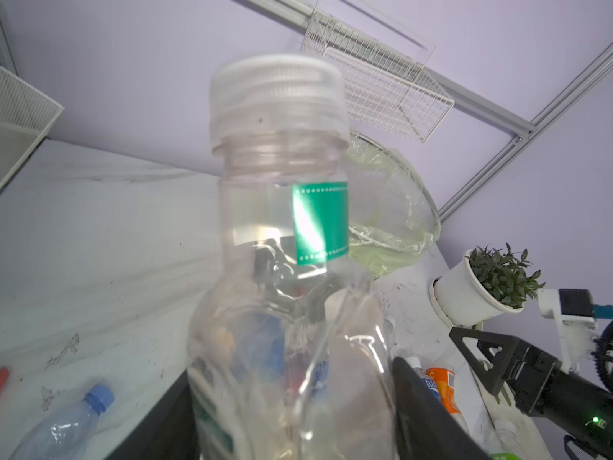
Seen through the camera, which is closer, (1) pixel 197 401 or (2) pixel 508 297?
(1) pixel 197 401

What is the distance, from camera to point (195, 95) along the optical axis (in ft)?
1.807

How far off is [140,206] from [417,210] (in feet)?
1.790

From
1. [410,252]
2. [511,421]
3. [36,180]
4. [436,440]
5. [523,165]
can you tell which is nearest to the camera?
[436,440]

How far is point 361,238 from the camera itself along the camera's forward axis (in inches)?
12.11

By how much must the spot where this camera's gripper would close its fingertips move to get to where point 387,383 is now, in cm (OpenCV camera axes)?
(2.8, -0.4, -1.2)

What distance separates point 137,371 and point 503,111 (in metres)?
0.954

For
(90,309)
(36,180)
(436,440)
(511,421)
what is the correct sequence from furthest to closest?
(511,421)
(36,180)
(90,309)
(436,440)

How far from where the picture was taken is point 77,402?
319 mm

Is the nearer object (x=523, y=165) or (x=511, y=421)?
(x=511, y=421)

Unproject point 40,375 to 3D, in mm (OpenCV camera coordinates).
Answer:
(-351, 179, 333)

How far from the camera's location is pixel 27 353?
1.115ft

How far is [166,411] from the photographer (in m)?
0.069

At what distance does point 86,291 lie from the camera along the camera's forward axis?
40.8 cm

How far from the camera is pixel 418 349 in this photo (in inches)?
24.11

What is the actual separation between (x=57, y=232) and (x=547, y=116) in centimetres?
115.8

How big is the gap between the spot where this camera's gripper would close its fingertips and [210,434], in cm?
3.5

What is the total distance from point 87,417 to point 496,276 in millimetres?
790

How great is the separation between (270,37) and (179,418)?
581 mm

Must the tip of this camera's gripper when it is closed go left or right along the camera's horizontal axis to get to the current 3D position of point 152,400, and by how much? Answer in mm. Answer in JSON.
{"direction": "left", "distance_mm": 216}

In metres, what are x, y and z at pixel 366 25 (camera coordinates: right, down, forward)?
(0.115, -0.372, 0.499)

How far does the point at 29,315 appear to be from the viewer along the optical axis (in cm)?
36.3

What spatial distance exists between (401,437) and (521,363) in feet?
1.017

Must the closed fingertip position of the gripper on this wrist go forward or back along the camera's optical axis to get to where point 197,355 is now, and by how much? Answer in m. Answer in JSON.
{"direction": "back", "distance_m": 0.020}

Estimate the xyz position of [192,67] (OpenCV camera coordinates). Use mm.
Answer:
(-231, -307, 510)

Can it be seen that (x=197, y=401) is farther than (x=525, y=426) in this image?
No

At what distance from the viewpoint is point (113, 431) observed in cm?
33.1
